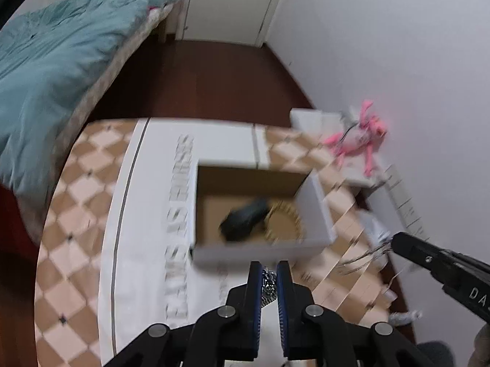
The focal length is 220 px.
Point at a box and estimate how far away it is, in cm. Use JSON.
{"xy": [222, 189], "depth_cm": 34.3}
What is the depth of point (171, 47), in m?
1.53
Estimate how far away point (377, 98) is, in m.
0.86
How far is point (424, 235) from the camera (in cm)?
71.3
